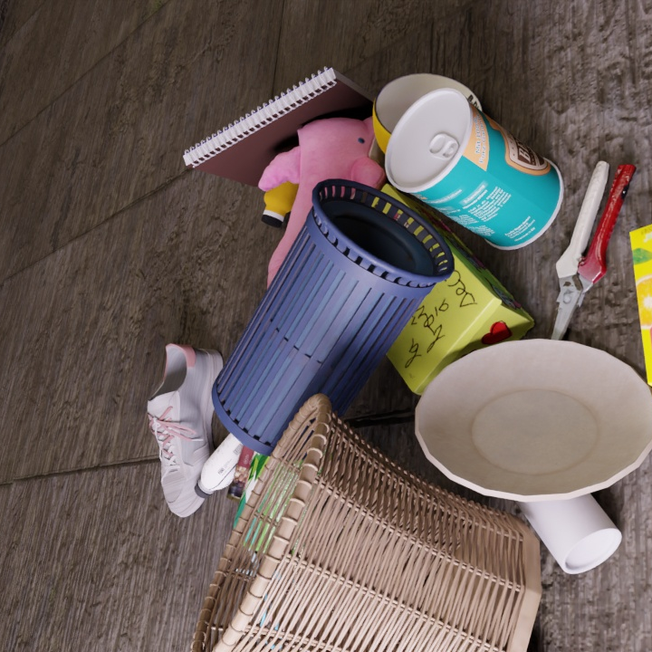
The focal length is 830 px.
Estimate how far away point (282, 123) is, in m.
0.99
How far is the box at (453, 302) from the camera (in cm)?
83.9
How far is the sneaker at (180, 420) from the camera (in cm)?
110.3
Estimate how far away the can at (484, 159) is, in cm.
78.6
